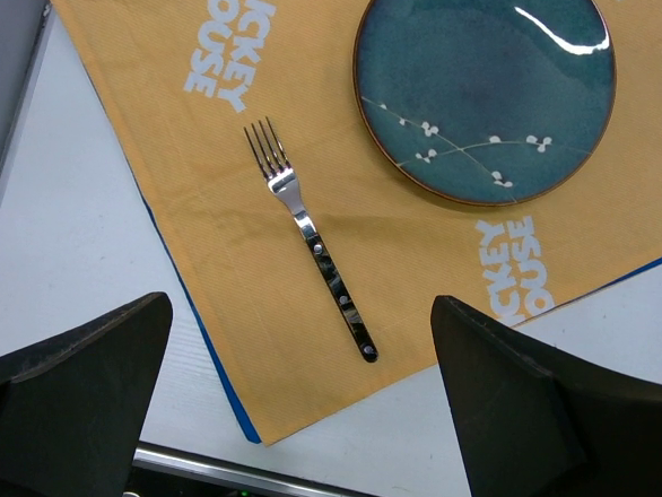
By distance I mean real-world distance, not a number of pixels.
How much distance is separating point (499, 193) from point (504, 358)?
0.287m

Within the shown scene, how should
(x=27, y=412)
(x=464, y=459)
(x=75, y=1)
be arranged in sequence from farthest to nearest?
1. (x=75, y=1)
2. (x=464, y=459)
3. (x=27, y=412)

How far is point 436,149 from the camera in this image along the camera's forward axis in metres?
0.362

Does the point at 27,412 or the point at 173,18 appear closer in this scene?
the point at 27,412

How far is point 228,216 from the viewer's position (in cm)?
35.4

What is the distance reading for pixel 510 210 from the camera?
0.375m

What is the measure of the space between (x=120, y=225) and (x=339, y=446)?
10.04 inches

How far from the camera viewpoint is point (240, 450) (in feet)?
1.168

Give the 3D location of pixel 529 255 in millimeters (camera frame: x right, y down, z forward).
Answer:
(168, 6, 377)

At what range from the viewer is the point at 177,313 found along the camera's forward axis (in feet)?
1.161

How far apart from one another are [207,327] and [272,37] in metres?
0.242

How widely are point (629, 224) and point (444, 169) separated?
0.176 m

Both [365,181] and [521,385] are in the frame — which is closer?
[521,385]

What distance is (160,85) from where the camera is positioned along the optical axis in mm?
352

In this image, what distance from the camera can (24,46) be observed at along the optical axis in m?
0.379

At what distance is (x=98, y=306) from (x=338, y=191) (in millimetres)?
215

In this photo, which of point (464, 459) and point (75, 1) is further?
point (75, 1)

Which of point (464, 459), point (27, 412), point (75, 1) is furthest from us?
point (75, 1)

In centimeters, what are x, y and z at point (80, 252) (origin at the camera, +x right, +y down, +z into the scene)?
(-20.2, 0.3, 34.8)

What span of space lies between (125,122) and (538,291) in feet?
1.209

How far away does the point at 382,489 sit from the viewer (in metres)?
0.365

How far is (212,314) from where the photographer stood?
0.352 metres

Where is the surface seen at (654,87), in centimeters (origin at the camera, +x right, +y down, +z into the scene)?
(28.2, -14.0, 39.0)
